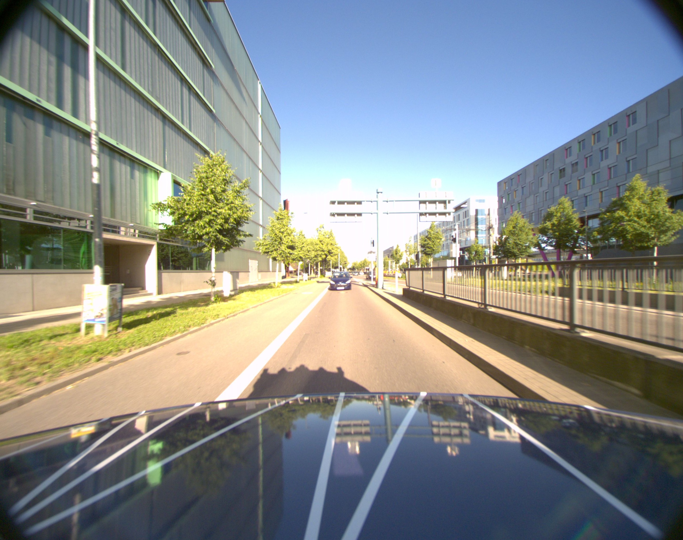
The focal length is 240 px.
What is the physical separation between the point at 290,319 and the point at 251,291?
1007 cm

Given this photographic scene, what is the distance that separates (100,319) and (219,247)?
559cm

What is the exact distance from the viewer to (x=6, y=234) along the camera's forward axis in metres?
10.2

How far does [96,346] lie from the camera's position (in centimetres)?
538

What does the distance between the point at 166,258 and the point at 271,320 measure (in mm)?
18155

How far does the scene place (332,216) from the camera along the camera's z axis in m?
18.8

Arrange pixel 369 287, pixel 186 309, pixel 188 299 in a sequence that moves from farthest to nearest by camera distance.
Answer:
pixel 369 287, pixel 188 299, pixel 186 309

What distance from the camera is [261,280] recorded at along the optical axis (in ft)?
101

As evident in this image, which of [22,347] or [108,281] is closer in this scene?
[22,347]

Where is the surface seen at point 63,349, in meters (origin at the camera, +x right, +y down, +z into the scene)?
(-5.99, 1.64, 5.15)

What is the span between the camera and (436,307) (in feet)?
25.6

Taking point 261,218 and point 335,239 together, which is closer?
point 261,218

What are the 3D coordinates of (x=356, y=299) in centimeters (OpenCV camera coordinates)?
(80, 152, 1370)

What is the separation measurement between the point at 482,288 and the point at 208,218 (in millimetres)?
9900

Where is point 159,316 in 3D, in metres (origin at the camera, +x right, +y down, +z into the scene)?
(-6.52, 1.56, 8.52)

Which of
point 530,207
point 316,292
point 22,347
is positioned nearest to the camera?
point 22,347

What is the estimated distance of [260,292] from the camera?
1690cm

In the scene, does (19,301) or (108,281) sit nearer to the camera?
(19,301)

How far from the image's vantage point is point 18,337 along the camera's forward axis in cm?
577

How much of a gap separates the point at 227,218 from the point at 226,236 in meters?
1.13

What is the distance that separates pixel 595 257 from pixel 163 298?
65205mm

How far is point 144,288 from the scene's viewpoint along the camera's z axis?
13442 mm

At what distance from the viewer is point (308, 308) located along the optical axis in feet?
35.5
